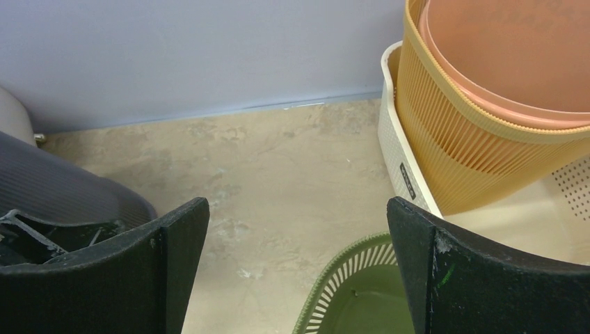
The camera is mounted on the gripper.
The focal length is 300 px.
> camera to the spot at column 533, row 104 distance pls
roughly 43.8 centimetres
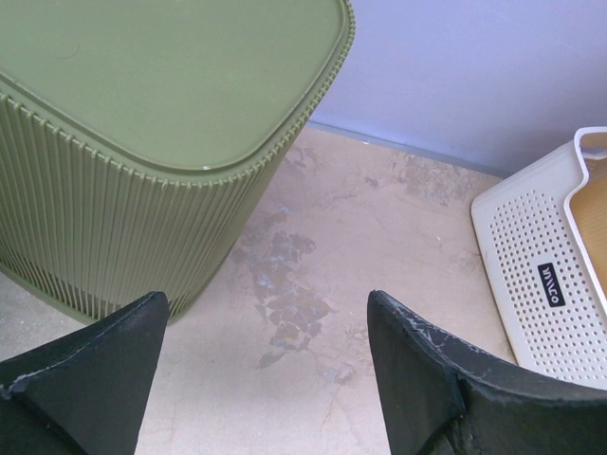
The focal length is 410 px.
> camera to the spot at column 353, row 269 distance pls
roughly 55.0 centimetres
